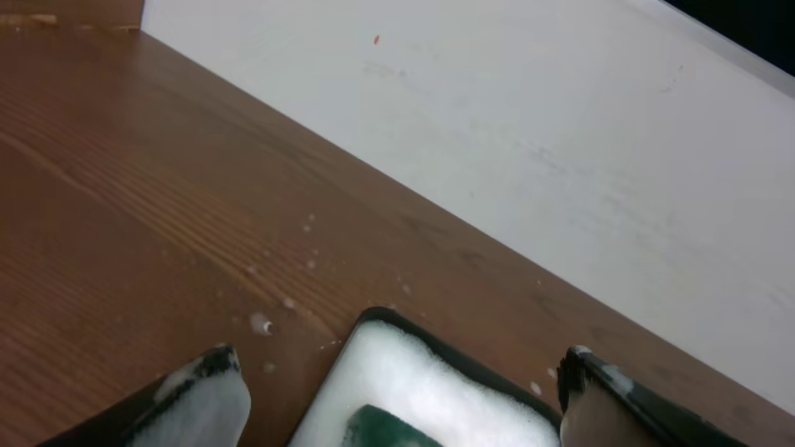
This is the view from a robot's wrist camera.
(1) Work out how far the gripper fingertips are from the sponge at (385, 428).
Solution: Approx. 17.0 centimetres.
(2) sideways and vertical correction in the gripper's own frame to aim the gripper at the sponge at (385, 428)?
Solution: Left: 0.8 centimetres, down: 14.3 centimetres.
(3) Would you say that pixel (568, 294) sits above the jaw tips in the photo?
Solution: Yes.
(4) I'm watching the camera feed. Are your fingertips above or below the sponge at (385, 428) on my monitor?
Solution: Above.
